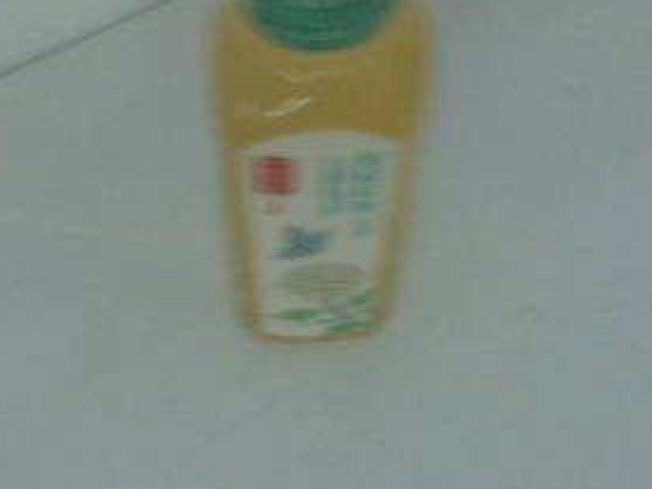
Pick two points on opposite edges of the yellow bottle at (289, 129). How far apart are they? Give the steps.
Real size ≈ 5.4 cm
Endpoints: (220, 129), (419, 129)
Apparent size = 419 - 220 = 199 px
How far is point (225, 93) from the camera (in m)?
0.28
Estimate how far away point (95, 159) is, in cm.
43.4
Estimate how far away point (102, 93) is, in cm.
44.9
